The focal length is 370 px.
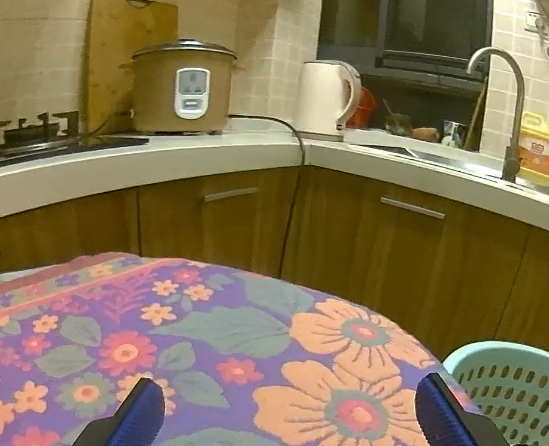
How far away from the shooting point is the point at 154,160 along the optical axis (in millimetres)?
525

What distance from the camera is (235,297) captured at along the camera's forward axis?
326mm

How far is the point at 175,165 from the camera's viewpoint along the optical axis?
56.0 centimetres

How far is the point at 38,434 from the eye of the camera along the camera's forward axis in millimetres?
158

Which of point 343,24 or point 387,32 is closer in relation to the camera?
point 387,32

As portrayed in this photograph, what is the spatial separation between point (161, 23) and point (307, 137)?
611mm

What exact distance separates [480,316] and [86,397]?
733 millimetres

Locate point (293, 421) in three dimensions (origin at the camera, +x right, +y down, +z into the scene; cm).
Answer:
(1.1, 11.6, 19.3)

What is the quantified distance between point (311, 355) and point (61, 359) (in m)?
0.188

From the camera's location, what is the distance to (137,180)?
0.508m

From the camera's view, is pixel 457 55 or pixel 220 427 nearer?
pixel 220 427

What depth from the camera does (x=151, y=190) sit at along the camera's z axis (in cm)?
54.7

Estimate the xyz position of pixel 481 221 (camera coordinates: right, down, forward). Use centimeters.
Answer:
(40.3, -1.7, 64.2)

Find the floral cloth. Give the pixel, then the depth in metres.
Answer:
(196, 367), 0.235 metres

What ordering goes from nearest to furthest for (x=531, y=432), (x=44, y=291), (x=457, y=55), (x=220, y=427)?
(x=220, y=427) < (x=44, y=291) < (x=531, y=432) < (x=457, y=55)

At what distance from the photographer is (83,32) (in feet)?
2.810

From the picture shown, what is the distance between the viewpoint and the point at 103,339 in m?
0.254

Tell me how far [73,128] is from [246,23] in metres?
0.865
